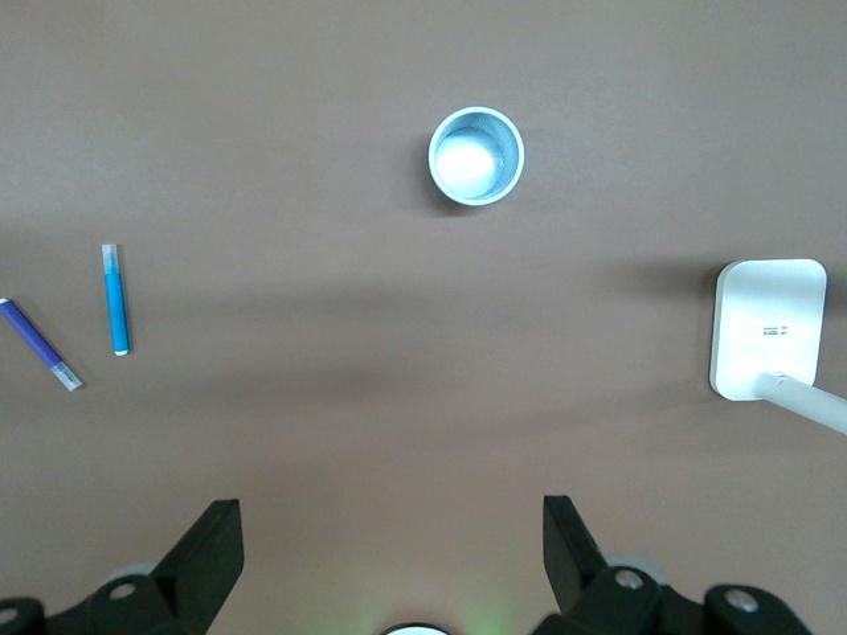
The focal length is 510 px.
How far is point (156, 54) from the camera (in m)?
0.55
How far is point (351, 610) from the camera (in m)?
0.69
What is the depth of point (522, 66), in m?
0.55
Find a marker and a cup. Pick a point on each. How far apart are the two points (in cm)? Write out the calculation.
Marker: at (110, 250), depth: about 58.9 cm
Cup: at (474, 146), depth: about 56.4 cm
Offset in the image plane: about 43.4 cm
Depth offset = 58.9 - 56.4 = 2.5 cm
Distance = sqrt(offset in the image plane^2 + depth offset^2) = sqrt(43.4^2 + 2.5^2) = 43.5 cm
